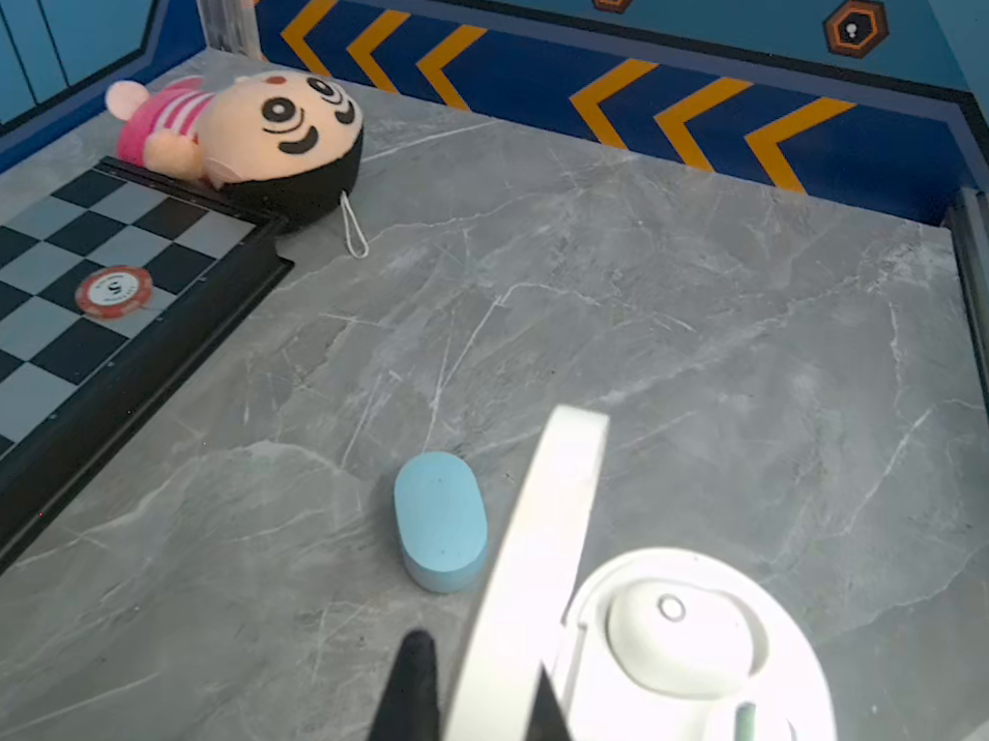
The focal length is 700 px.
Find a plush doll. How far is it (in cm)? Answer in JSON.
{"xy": [253, 137], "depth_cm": 44.6}
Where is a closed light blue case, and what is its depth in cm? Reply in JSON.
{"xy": [439, 520], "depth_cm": 31.7}
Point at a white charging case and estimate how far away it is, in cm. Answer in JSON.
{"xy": [807, 662], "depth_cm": 10.7}
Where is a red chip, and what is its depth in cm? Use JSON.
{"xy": [113, 290], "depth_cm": 39.8}
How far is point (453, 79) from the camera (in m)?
0.71
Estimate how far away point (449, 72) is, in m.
0.71
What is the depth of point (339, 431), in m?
0.38
